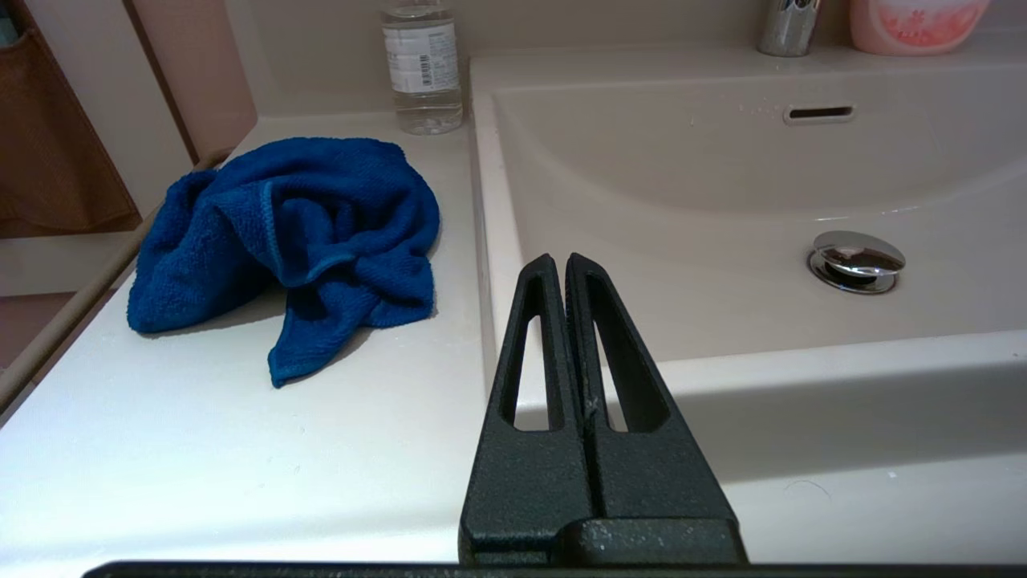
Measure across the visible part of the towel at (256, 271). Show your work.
Real size ~ 17.5 cm
Endpoints: (128, 321), (436, 202)
Size in pixels = sqrt((436 - 128)**2 + (321 - 202)**2) = 330 px
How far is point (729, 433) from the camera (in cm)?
19.2
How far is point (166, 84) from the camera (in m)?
0.495
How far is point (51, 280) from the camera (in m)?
0.585
